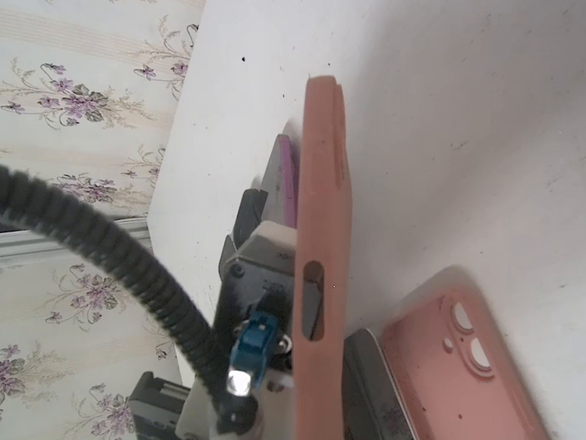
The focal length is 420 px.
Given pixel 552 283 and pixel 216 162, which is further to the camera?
pixel 216 162

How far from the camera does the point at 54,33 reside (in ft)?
1.663

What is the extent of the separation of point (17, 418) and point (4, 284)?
22.0cm

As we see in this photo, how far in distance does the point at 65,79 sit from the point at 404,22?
1.616 ft

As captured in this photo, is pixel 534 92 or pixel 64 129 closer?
pixel 534 92

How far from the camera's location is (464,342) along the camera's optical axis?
202 mm

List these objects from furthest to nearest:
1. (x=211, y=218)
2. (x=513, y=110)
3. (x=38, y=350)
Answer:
(x=38, y=350)
(x=211, y=218)
(x=513, y=110)

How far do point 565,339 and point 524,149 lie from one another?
73 mm

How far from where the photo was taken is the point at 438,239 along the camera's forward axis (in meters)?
0.213

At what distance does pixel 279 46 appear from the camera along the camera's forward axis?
335 millimetres

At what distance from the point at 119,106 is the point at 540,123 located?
1.898 feet

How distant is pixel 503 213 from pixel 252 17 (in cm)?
27.6

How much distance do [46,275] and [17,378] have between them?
0.175 meters

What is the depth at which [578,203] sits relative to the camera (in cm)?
15.2

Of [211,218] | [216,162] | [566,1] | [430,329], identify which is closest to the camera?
[566,1]

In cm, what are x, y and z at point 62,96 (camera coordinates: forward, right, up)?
(59.1, -30.3, 15.0)

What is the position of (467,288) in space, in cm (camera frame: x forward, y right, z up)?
(19.7, 8.4, -3.1)

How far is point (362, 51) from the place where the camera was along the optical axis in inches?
9.88

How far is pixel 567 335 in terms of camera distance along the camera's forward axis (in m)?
0.158

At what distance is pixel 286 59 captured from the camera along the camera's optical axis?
0.328 metres

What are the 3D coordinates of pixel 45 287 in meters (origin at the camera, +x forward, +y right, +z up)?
(0.811, -0.458, -0.121)

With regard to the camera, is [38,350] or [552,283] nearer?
[552,283]

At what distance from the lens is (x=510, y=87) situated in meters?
0.172
